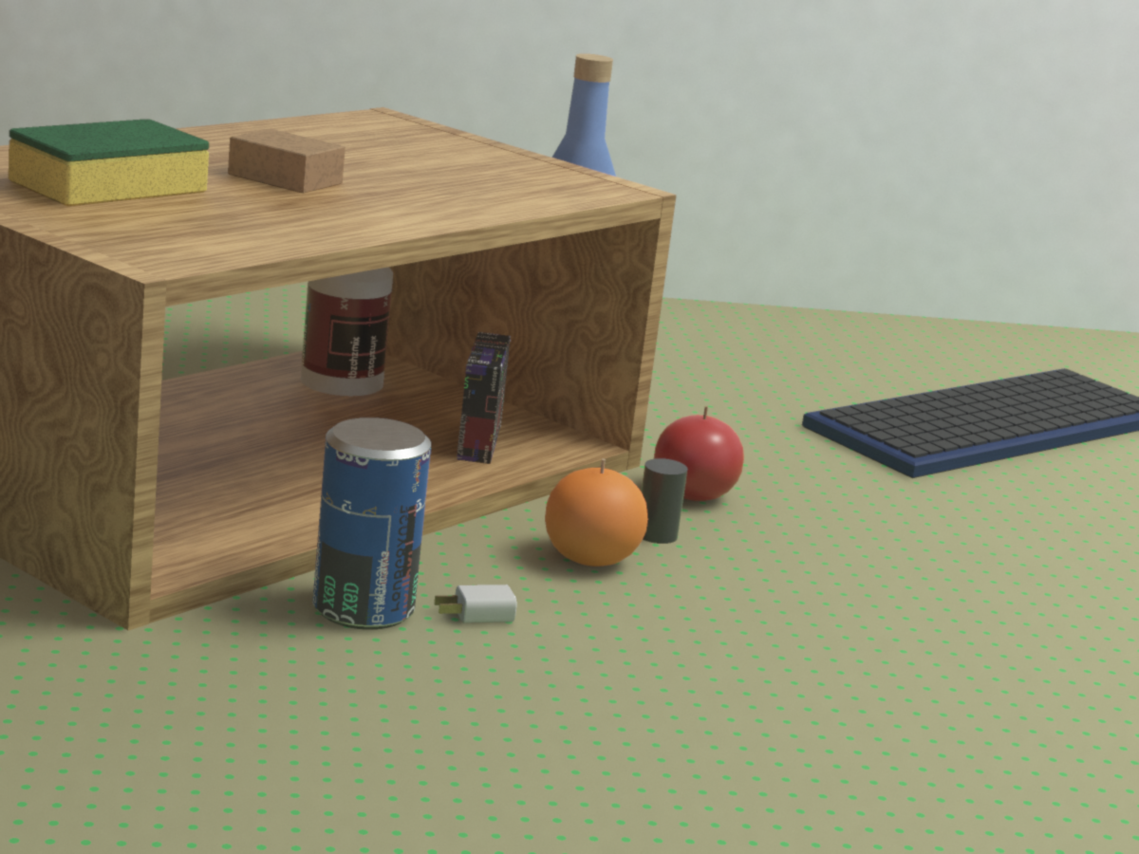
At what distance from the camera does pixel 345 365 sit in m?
1.658

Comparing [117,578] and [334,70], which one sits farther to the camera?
[334,70]

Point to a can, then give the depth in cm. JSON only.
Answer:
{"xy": [370, 523], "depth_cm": 127.3}

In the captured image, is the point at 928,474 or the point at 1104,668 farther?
the point at 928,474

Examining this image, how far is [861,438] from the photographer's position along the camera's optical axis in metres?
1.723

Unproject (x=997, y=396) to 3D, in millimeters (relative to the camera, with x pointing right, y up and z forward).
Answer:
(389, 28, 1868)

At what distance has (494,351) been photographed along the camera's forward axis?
1569 millimetres

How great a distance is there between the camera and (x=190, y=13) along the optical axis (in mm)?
1950

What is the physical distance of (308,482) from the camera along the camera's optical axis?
4.860 ft

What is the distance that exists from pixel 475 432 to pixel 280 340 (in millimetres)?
351

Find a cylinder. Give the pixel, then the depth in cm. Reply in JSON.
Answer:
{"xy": [663, 498], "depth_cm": 147.9}

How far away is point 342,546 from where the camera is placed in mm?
1282

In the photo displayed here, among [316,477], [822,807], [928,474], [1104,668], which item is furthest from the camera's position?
[928,474]

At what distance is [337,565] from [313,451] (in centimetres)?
26.7

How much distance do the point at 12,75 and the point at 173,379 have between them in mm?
464

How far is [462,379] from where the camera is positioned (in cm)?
172.5

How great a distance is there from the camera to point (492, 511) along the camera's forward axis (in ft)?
4.949

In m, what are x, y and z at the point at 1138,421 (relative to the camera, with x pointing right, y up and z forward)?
(0.517, 0.005, 1.865)

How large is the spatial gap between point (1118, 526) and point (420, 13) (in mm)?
827
